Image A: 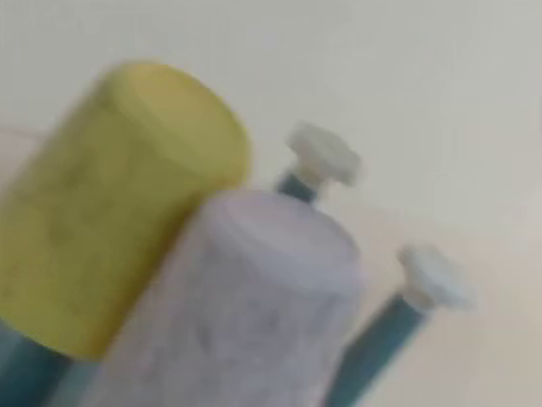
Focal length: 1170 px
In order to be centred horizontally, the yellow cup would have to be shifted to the right.
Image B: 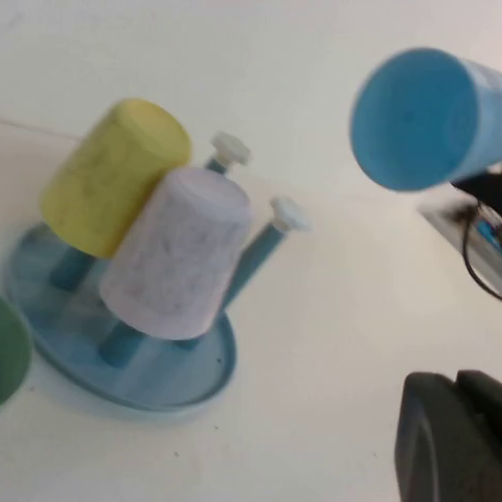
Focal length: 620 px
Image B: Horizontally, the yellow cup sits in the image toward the left.
